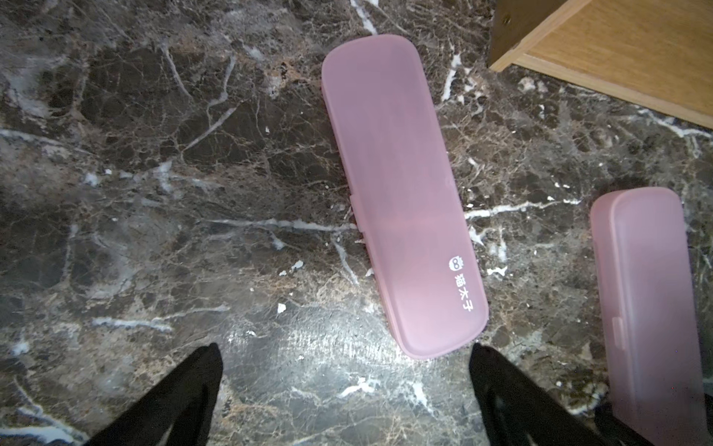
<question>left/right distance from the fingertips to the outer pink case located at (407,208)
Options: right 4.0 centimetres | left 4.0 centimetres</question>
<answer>right 4.0 centimetres</answer>
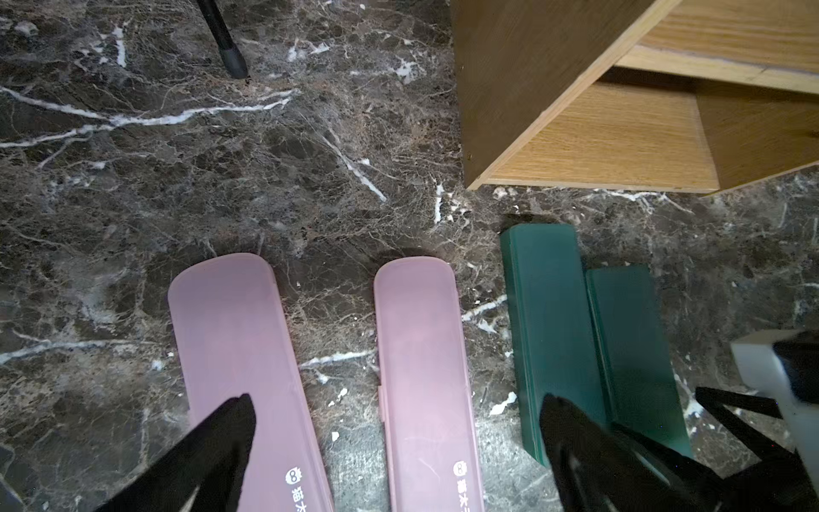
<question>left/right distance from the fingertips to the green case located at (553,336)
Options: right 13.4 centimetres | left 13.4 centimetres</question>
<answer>right 13.4 centimetres</answer>
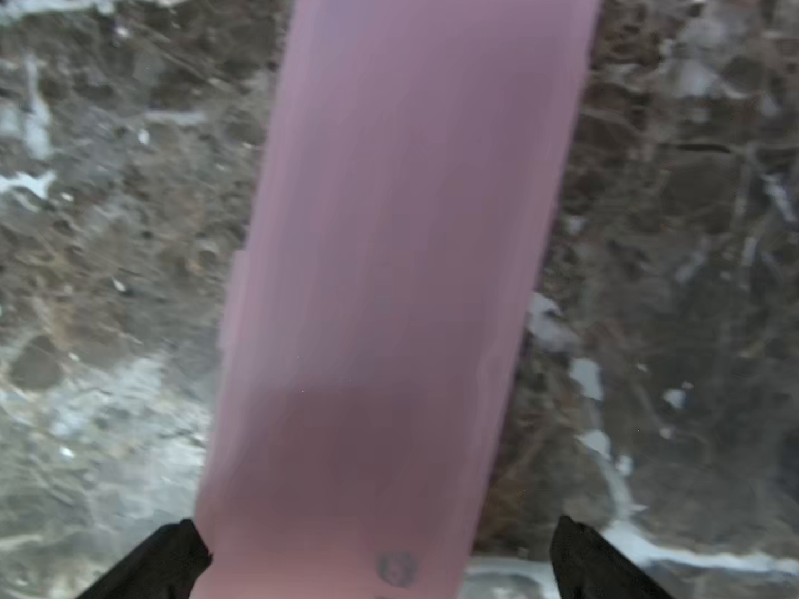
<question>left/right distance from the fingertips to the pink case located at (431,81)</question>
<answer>right 1.7 centimetres</answer>
